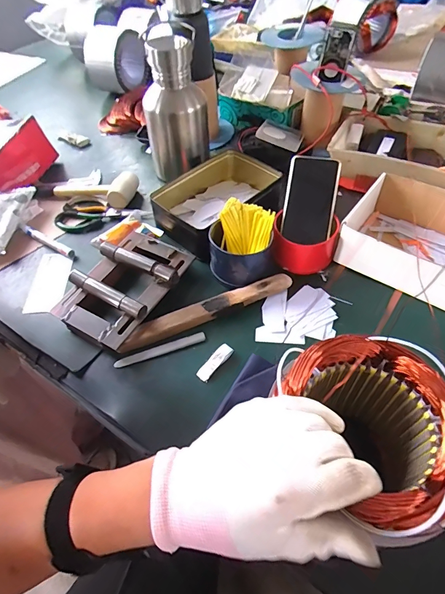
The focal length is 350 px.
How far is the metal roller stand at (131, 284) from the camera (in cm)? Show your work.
Opposite edges: (163, 242), (79, 335)
Real span ~ 19.6 cm
Span in pixels = sqrt((163 - 79)**2 + (335 - 242)**2) = 125 px
Distance = focal length * real span / span in pixels = 350 * 19.6 / 125 = 54.9 cm
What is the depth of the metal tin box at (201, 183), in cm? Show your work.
Opposite edges: (167, 236), (263, 163)
Real span ~ 22.7 cm
Span in pixels = sqrt((263 - 167)**2 + (236 - 163)**2) = 121 px
Distance = focal length * real span / span in pixels = 350 * 22.7 / 121 = 65.7 cm
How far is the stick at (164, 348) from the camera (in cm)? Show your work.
Opposite edges: (113, 366), (205, 335)
Real span ~ 13.8 cm
Span in pixels = sqrt((205 - 113)**2 + (366 - 335)**2) = 97 px
Distance = focal length * real span / span in pixels = 350 * 13.8 / 97 = 49.8 cm
